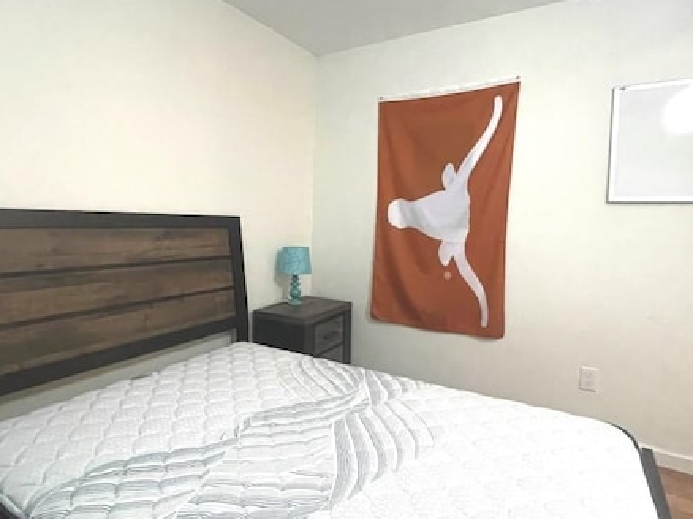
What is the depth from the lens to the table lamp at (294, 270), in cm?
269.9
